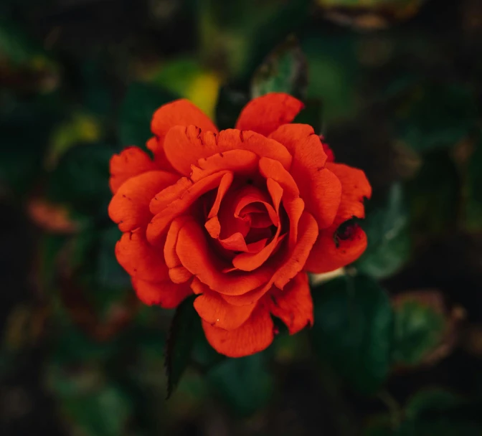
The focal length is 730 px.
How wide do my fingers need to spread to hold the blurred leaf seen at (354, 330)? ~0.032 meters
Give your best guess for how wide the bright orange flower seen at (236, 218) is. ~0.076 meters
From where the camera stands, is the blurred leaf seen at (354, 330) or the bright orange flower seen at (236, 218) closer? the bright orange flower
